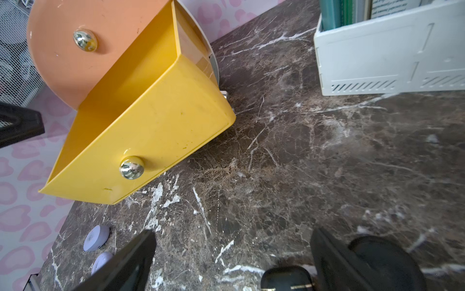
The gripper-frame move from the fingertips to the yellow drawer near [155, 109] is 0.063m left, 0.053m up and 0.070m forward.
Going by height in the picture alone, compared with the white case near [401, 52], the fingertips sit lower.
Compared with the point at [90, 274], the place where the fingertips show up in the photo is higher.
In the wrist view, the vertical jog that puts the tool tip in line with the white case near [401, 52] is 0.093m up.
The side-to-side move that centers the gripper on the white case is 0.155m right.
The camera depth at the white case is 0.149m.
